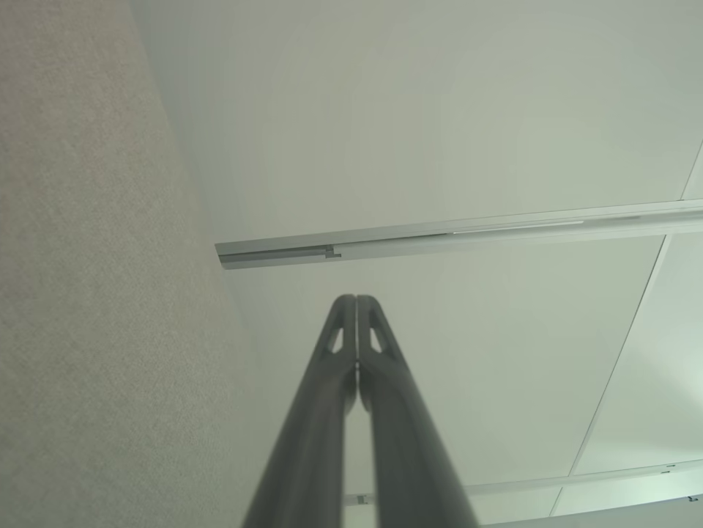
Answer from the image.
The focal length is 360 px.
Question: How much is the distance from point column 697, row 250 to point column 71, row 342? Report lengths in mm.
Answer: 1150 mm.

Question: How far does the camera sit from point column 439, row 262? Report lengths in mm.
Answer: 824 mm.

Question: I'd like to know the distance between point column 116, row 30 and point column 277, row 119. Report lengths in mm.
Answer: 403 mm.

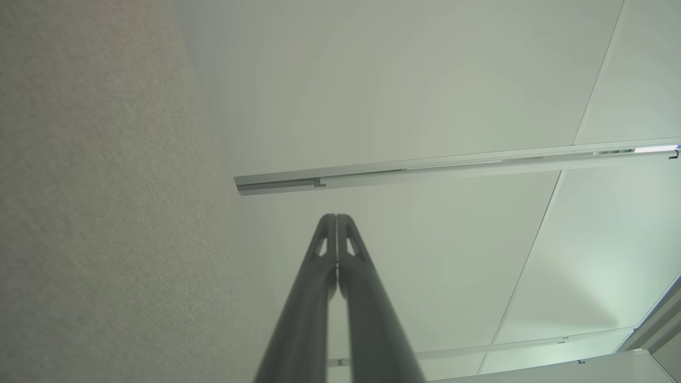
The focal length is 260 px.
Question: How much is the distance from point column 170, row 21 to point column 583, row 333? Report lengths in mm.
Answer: 1958 mm.

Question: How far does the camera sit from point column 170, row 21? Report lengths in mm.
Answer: 297 mm.

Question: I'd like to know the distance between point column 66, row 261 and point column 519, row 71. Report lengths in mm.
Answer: 888 mm.

